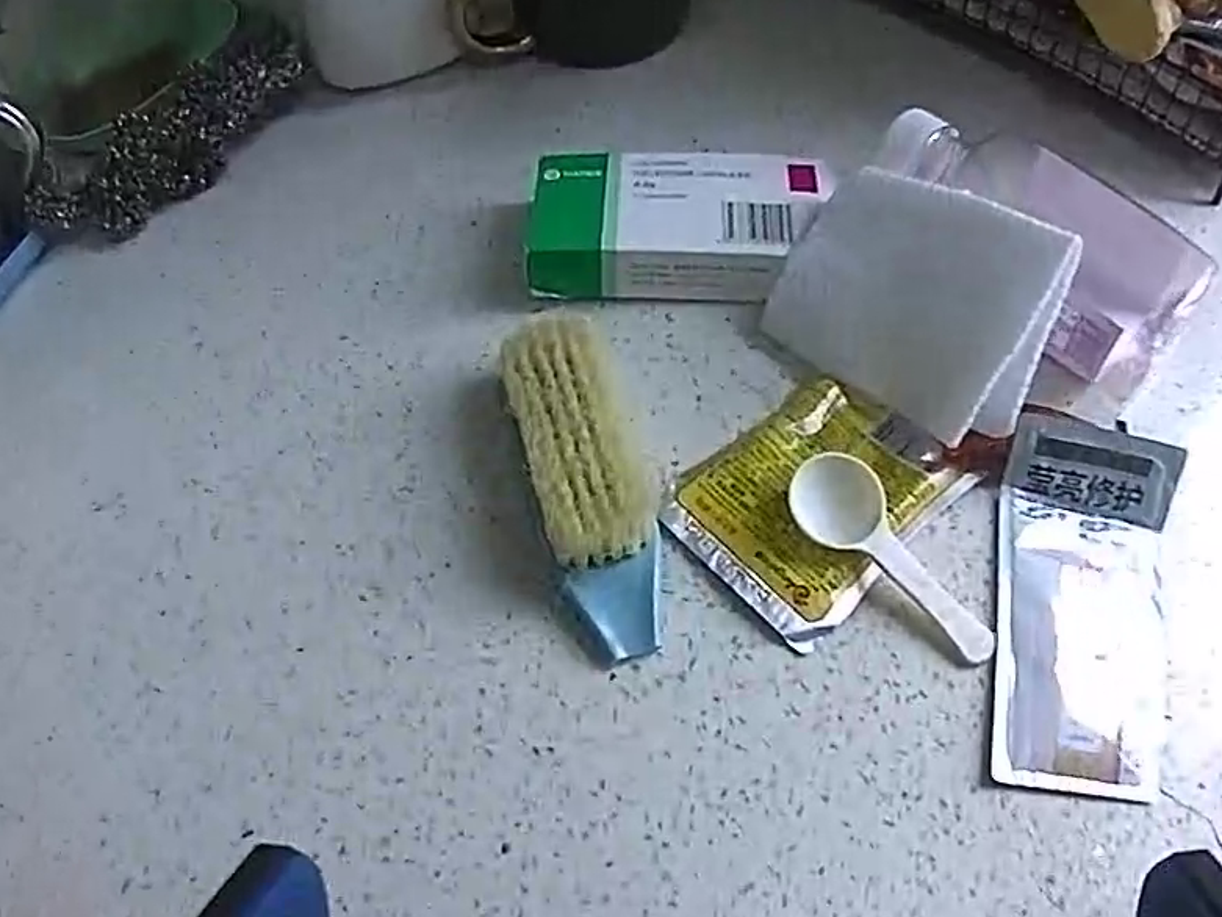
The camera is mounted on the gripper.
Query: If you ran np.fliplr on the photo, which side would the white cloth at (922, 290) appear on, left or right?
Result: left
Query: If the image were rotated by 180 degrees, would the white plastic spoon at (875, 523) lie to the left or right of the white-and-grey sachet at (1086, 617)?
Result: right
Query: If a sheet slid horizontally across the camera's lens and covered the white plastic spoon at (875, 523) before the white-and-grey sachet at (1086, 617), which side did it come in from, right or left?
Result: left
